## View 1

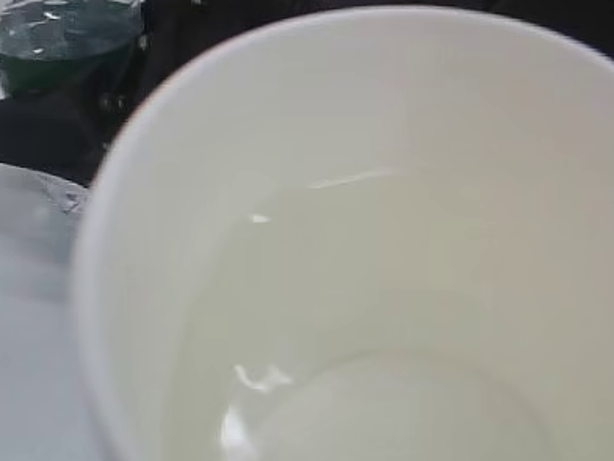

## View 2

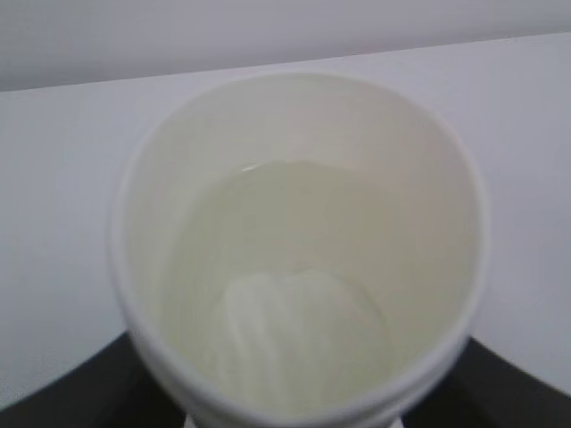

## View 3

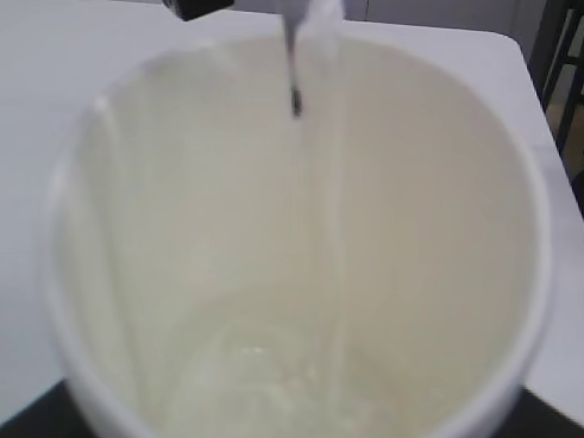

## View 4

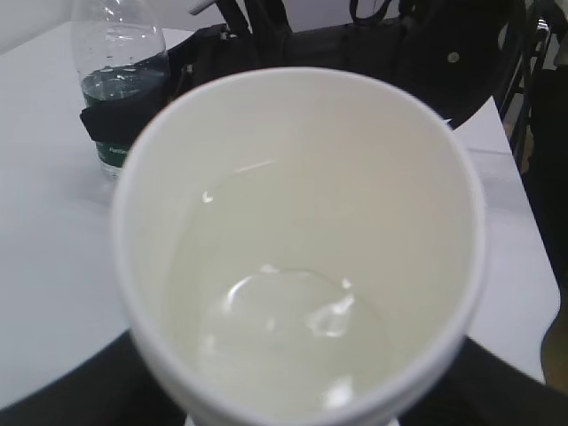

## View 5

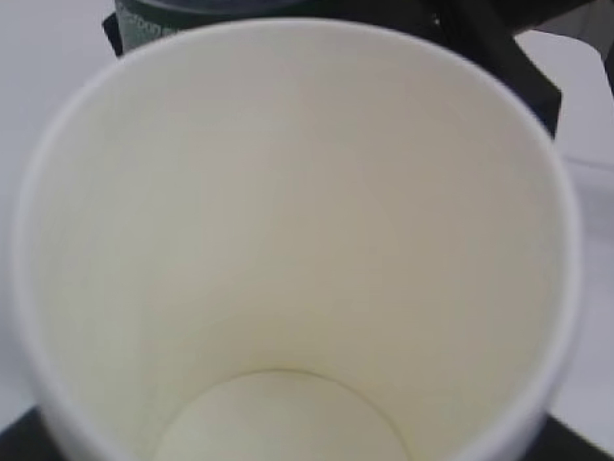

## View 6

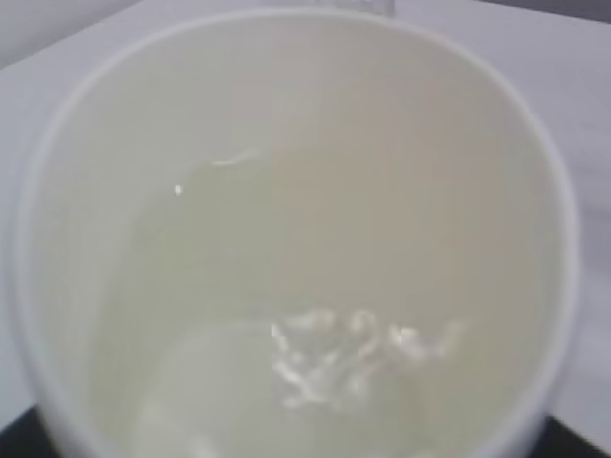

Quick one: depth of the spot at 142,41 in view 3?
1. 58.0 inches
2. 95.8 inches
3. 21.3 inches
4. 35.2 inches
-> 3. 21.3 inches
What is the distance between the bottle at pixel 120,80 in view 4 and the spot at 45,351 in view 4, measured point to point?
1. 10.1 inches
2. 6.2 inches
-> 2. 6.2 inches
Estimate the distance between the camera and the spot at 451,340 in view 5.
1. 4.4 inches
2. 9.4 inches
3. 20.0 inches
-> 1. 4.4 inches
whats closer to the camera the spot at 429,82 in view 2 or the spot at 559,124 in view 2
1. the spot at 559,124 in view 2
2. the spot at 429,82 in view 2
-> 1. the spot at 559,124 in view 2
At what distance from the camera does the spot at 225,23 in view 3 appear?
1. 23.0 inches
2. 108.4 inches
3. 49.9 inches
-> 1. 23.0 inches
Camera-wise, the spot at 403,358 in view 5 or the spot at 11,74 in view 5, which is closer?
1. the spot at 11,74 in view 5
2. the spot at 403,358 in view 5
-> 2. the spot at 403,358 in view 5
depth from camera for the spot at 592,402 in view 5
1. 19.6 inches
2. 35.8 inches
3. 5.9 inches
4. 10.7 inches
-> 4. 10.7 inches
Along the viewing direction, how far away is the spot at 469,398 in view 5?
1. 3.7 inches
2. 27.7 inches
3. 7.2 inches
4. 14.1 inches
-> 1. 3.7 inches
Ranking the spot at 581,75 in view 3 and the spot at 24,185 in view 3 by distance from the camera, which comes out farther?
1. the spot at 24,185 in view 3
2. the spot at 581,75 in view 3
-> 2. the spot at 581,75 in view 3
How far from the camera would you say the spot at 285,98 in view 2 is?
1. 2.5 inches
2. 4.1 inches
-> 2. 4.1 inches
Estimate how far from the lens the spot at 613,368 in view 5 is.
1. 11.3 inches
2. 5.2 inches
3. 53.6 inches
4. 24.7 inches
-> 1. 11.3 inches
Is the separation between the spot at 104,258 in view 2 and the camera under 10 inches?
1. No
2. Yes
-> 2. Yes
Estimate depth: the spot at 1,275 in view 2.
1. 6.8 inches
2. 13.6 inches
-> 1. 6.8 inches
